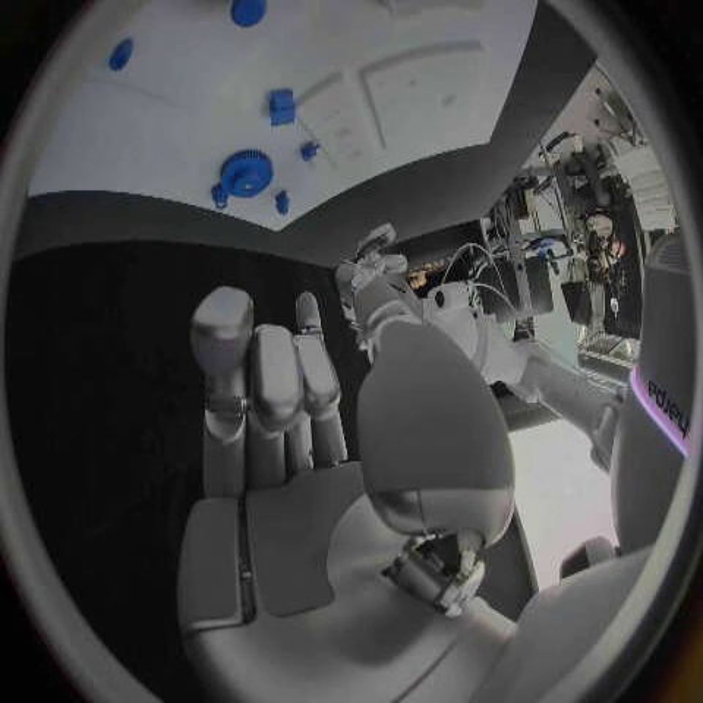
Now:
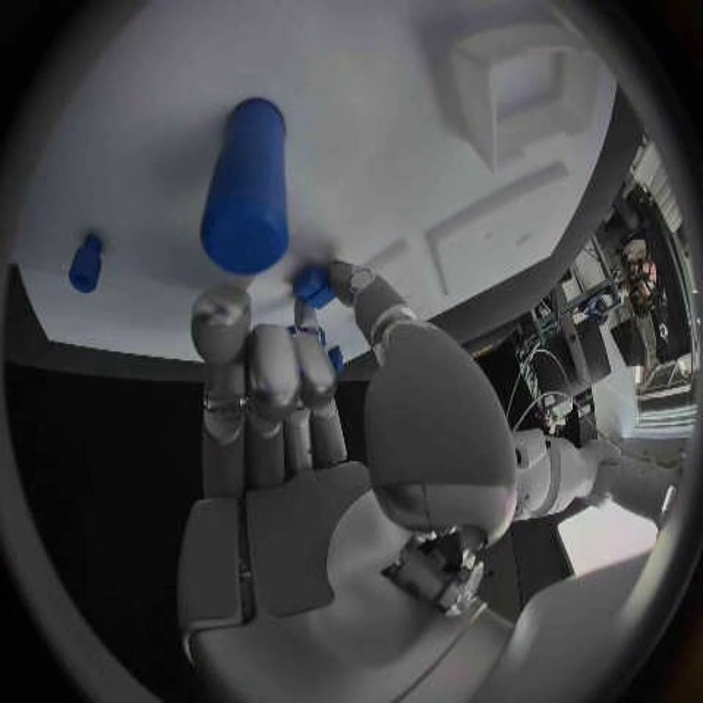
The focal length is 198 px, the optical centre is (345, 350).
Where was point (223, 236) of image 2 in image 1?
moved
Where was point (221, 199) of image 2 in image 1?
moved
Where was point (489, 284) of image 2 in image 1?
[427, 150]
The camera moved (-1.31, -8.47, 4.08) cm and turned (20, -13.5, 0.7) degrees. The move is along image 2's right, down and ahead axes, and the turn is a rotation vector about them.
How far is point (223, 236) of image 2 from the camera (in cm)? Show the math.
In image 1: it moved, so can't triangulate
Depth by eye: about 2.8 cm
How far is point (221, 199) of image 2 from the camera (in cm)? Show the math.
In image 1: it moved, so can't triangulate
Depth by eye: about 2.5 cm
